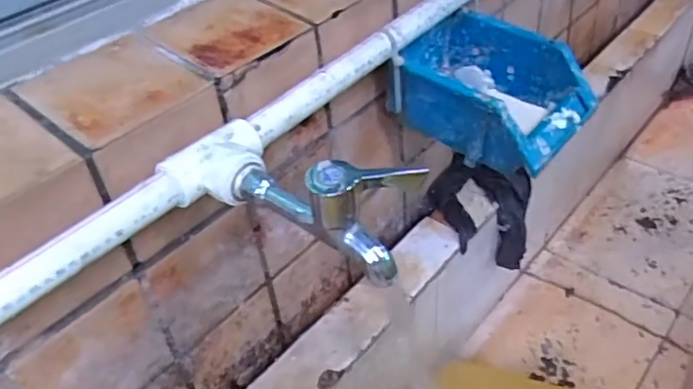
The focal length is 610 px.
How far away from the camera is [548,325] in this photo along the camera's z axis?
812mm

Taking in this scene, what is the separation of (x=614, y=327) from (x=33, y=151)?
0.726 metres

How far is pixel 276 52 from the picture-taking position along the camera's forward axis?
0.476 meters

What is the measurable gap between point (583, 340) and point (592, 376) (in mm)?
53

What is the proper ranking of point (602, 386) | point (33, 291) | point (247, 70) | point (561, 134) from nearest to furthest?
point (33, 291)
point (247, 70)
point (561, 134)
point (602, 386)

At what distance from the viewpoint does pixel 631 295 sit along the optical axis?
0.841 metres

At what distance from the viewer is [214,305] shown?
51.5 cm

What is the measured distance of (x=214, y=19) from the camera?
490mm

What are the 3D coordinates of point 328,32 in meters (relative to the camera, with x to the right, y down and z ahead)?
(-0.015, -0.137, 0.513)

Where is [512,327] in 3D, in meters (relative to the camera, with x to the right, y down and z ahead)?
(0.220, 0.176, 0.806)

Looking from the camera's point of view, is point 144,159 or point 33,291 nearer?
point 33,291

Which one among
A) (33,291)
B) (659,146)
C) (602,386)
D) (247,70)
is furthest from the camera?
(659,146)

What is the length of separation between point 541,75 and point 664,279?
44.3 cm

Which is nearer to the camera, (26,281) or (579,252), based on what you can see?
(26,281)

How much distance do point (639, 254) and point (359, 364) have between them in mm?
537

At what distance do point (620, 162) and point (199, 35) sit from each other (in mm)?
837

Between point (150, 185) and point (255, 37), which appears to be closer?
point (150, 185)

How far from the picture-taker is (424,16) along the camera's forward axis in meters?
0.567

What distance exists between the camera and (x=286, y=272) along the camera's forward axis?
1.910 feet

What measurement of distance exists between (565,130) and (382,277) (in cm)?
27.7

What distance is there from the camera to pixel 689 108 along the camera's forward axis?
116.5cm

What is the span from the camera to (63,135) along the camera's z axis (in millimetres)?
392

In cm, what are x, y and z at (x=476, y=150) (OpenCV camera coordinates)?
(11.5, -3.9, 53.9)
